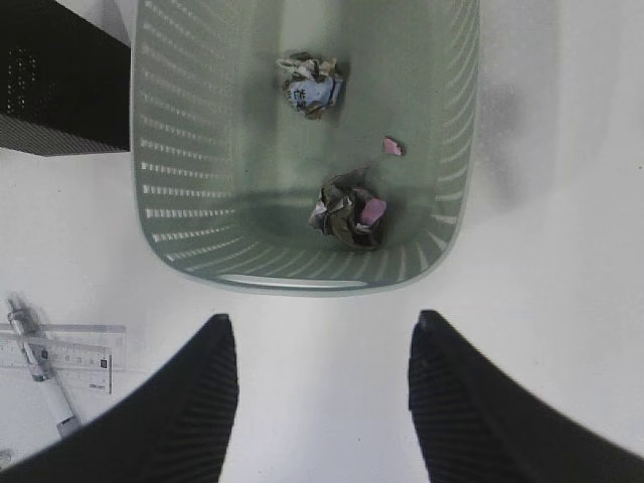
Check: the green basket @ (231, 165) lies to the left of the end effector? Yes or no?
Yes.
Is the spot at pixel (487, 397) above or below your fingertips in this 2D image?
Below.
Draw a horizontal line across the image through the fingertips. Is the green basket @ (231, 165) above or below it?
Above.
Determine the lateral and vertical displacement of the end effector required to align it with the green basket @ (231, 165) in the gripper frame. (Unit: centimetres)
Left 5.1 centimetres, down 2.2 centimetres.
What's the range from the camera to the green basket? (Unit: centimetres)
Approx. 31.1 centimetres.
